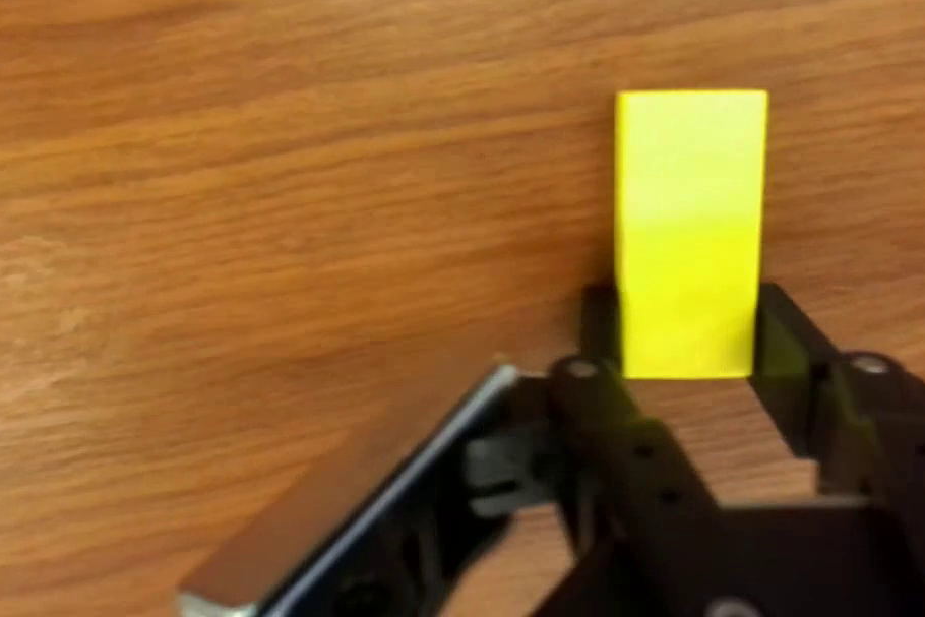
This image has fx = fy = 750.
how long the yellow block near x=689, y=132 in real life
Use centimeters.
6 centimeters
